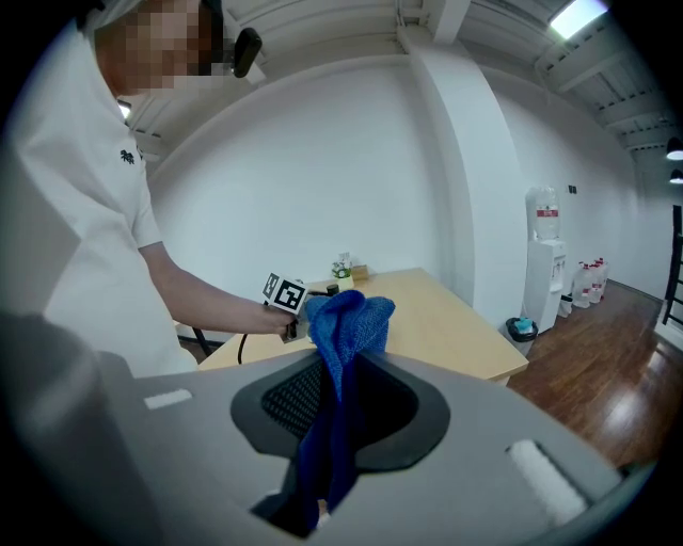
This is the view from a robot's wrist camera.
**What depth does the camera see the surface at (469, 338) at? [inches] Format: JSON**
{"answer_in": 14.4}

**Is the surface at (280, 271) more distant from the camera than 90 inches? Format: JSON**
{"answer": false}

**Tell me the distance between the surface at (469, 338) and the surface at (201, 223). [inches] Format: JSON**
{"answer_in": 86.4}

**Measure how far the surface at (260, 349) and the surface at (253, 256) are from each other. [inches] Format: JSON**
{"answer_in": 41.0}

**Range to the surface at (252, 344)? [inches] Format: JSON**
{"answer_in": 21.6}

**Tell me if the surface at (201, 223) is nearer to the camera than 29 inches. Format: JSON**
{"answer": false}

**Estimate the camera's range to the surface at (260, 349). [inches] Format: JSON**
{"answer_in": 20.4}

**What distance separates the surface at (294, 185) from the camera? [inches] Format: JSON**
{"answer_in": 44.7}

